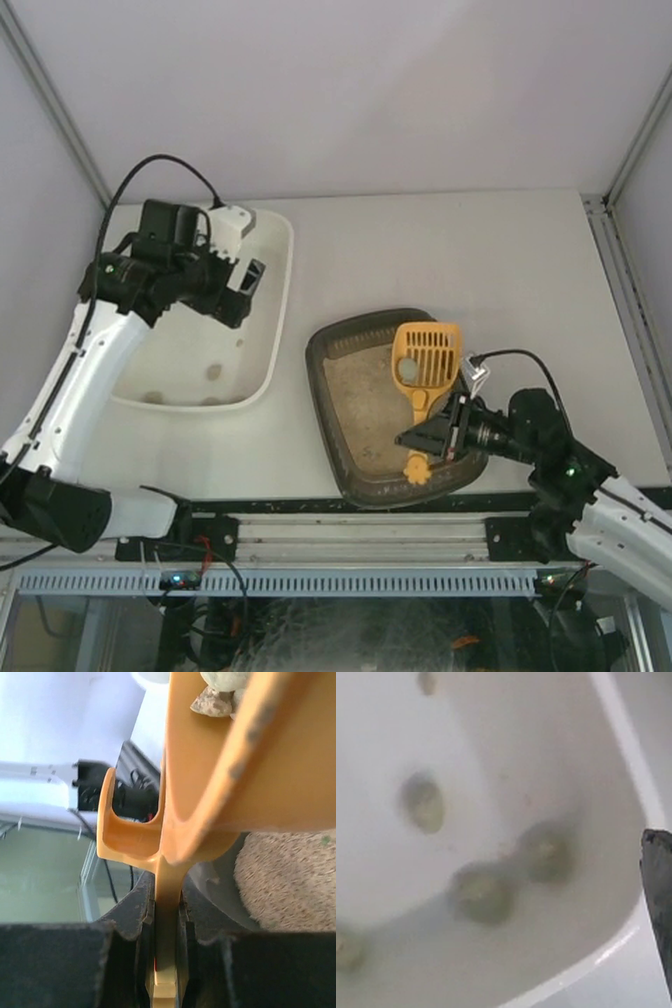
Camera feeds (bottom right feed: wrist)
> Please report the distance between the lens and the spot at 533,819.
Around 0.397 m.
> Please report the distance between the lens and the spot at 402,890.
Around 0.416 m.
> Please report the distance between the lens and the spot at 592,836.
Around 0.392 m.
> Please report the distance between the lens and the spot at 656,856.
Around 0.142 m.
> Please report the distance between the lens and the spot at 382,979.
Around 0.417 m.
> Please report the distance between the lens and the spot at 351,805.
Around 0.403 m.
